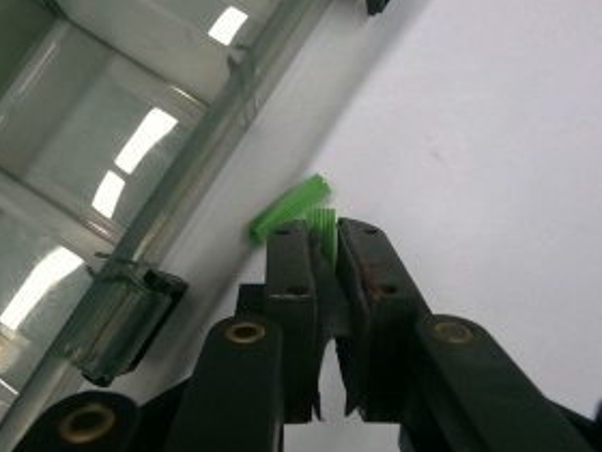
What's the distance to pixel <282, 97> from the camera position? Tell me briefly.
Roughly 13.6cm.
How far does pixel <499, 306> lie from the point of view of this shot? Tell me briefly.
About 13.3cm.
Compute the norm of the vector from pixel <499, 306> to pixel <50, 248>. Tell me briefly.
Approximately 12.6cm.
